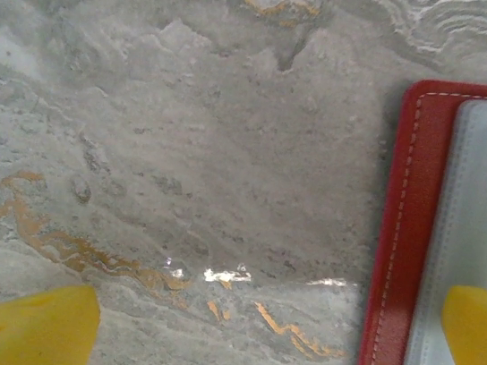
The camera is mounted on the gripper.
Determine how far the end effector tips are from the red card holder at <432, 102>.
Approximately 6.8 centimetres.
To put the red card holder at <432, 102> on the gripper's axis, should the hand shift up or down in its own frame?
Up.
